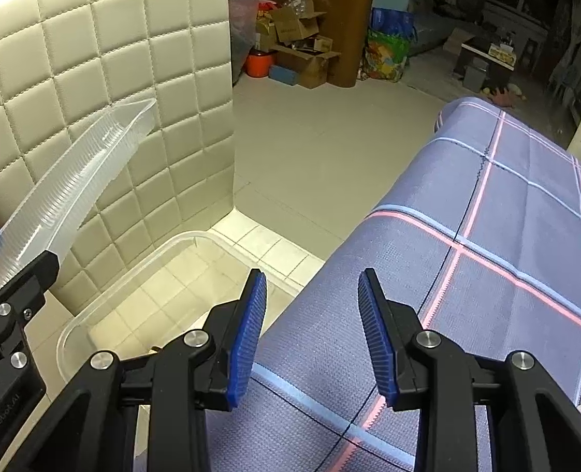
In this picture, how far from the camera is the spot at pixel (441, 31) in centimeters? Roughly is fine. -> Depth: 312 centimeters.
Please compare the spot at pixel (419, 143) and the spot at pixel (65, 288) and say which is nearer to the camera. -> The spot at pixel (65, 288), it seems.
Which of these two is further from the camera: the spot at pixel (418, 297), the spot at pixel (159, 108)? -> Probably the spot at pixel (159, 108).
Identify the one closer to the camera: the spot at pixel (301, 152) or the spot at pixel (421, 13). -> The spot at pixel (301, 152) is nearer the lens.
